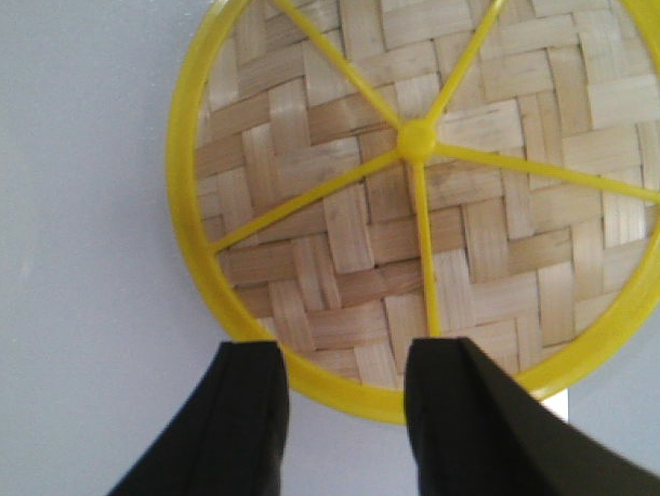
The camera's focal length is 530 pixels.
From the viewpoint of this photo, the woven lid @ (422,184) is 19.8 cm away.
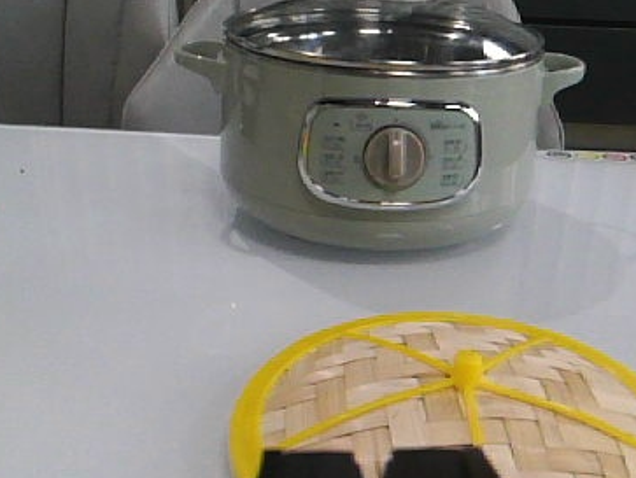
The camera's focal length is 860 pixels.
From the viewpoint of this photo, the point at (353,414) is 39.0 cm away.
